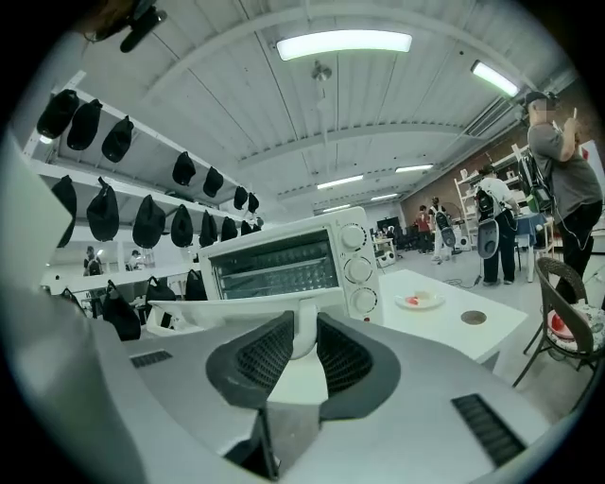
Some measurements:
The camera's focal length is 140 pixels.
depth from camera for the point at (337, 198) About 4625 millimeters
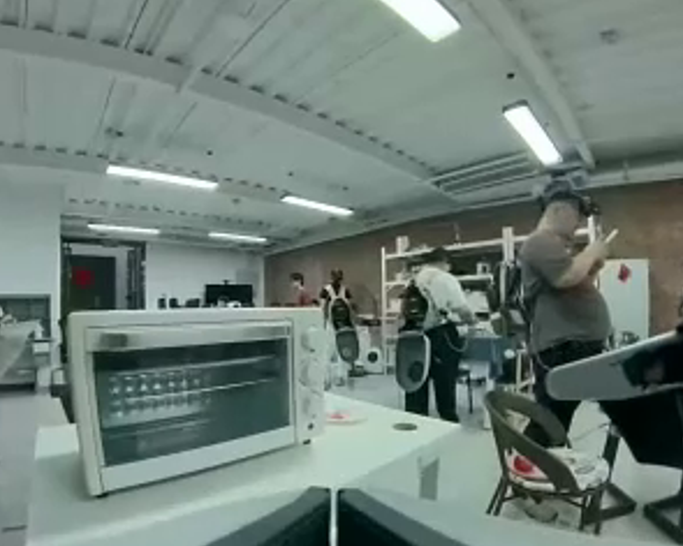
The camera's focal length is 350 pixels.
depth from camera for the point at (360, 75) About 2728 millimeters
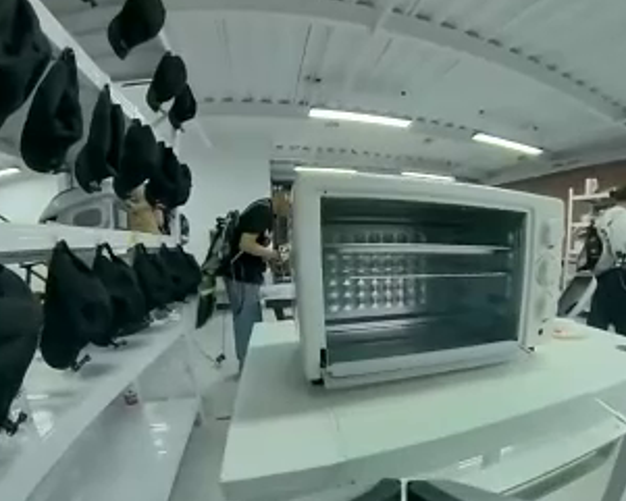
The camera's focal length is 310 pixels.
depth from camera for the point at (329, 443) About 254 millimeters
